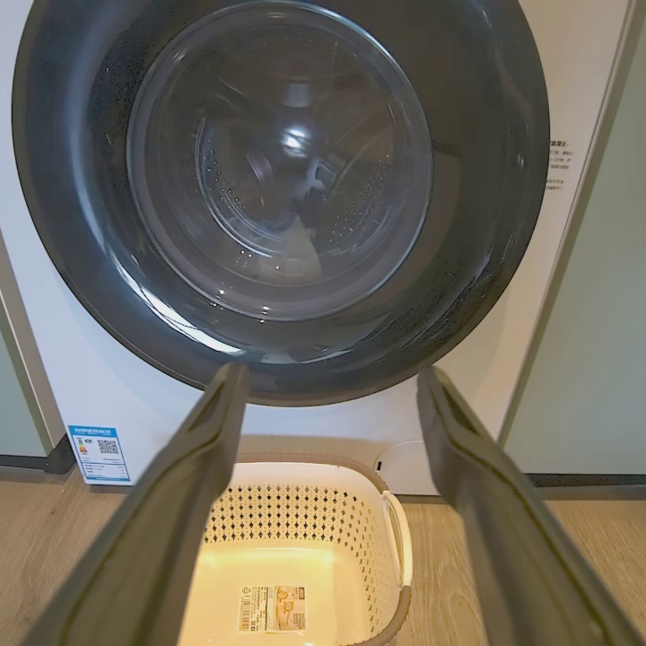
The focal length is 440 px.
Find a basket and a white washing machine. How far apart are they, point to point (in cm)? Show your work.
Basket: pixel (301, 581), depth: about 56.2 cm
White washing machine: pixel (273, 182), depth: about 45.1 cm
Gap in the image plane: about 48.1 cm
Depth gap = 56.2 - 45.1 = 11.1 cm
Straight-line distance = sqrt(gap in the image plane^2 + depth gap^2) = sqrt(48.1^2 + 11.1^2) = 49.4 cm
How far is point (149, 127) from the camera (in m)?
0.42
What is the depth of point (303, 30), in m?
0.37
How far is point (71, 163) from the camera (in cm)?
40.2
